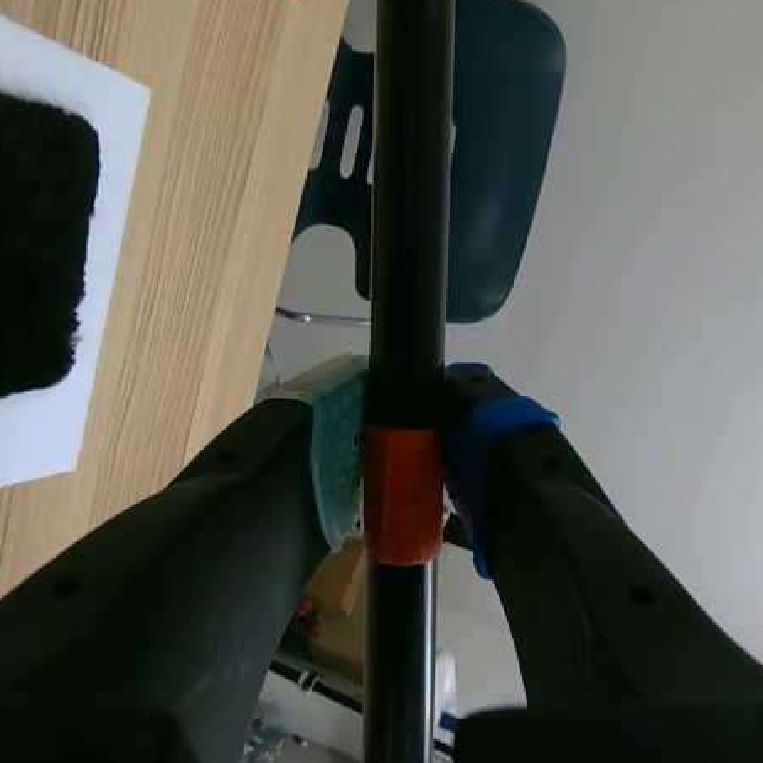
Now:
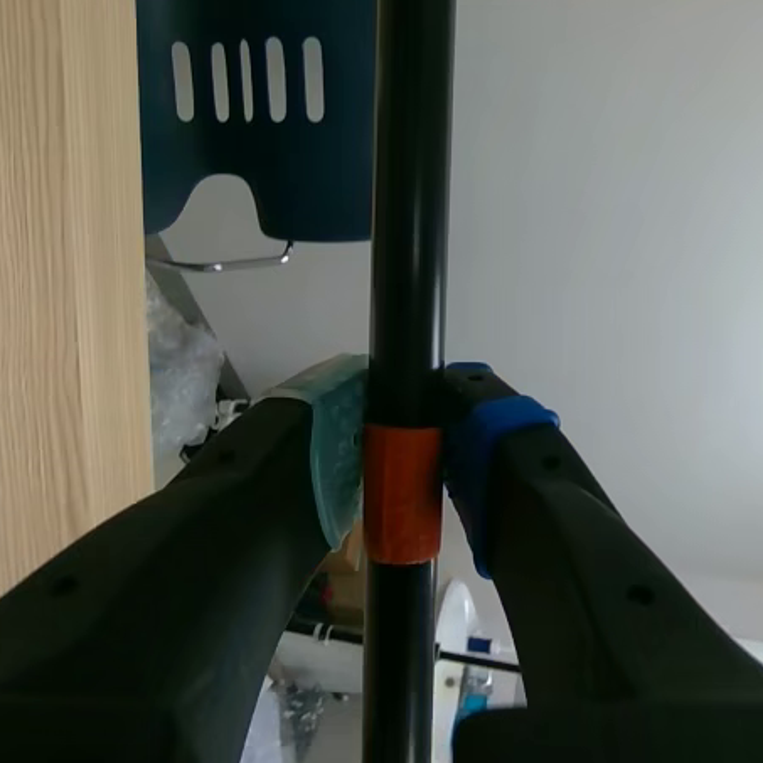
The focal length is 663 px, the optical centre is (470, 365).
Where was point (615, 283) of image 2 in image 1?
[678, 404]
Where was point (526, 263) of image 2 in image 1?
[594, 365]
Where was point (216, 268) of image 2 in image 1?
[305, 319]
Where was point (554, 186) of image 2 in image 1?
[641, 300]
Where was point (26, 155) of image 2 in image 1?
[200, 232]
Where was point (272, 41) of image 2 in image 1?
hidden
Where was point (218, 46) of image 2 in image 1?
[357, 109]
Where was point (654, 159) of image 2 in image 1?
[746, 298]
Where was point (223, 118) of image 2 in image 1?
[346, 174]
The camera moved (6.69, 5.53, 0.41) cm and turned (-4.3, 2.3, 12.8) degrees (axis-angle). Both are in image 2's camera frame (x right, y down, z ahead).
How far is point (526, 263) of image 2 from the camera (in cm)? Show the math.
Same point in image 1: (594, 365)
Lens distortion: small
Without the rotation = (594, 365) rotated by (4.3, -2.3, -12.8) degrees = (559, 291)
Parallax in x = 559 - 526 = 33 px
Pixels from centre = 559 - 470 = 89 px
Depth = (focal length × move right - pixels from centre × move ahead) / parallax = (663 × 6.69 - 89 × 0.41) / 33 = (4435.47 - 36.49) / 33 = 4398.98 / 33 = 133.3 cm
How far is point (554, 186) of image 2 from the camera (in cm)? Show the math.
Same point in image 1: (641, 300)
Lens distortion: small
Without the rotation = (641, 300) rotated by (4.3, -2.3, -12.8) degrees = (591, 217)
Parallax in x = 591 - 554 = 37 px
Pixels from centre = 591 - 470 = 121 px
Depth = (focal length × move right - pixels from centre × move ahead) / parallax = (663 × 6.69 - 121 × 0.41) / 37 = (4435.47 - 49.61) / 37 = 4385.86 / 37 = 118.5 cm
